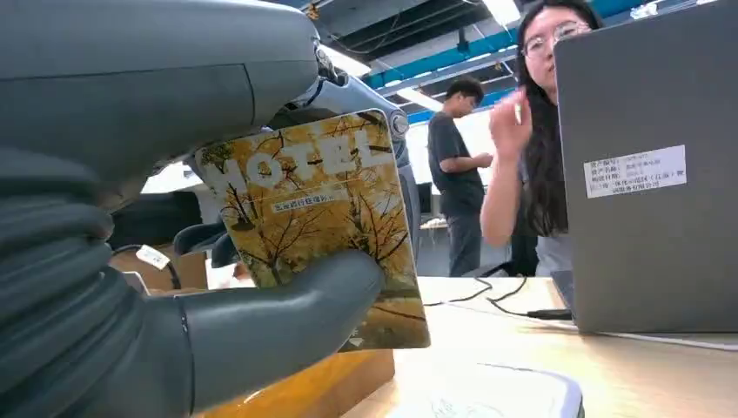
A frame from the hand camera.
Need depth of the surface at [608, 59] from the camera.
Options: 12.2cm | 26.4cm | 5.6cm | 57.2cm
26.4cm
